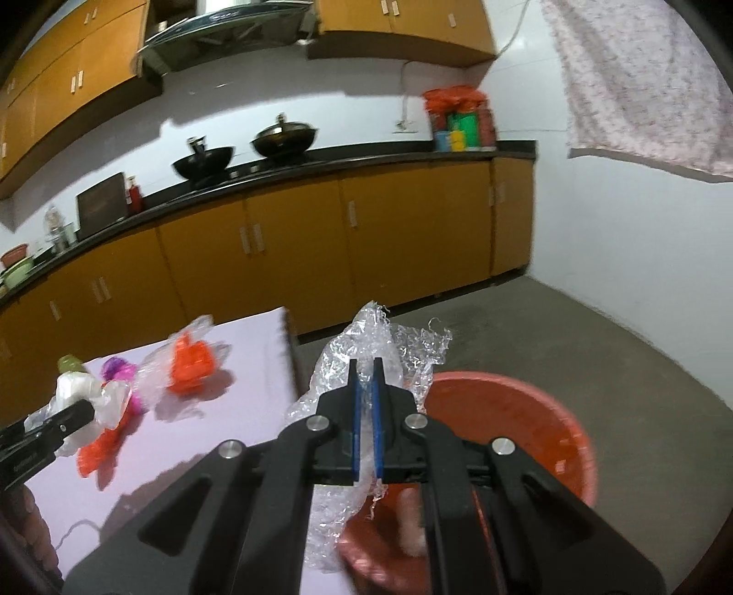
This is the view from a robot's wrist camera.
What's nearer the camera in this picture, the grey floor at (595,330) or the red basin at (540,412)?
the red basin
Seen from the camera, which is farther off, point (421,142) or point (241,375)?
point (421,142)
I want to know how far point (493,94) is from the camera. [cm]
about 134.2 centimeters
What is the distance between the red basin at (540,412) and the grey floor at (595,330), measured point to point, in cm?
about 119.1 centimeters
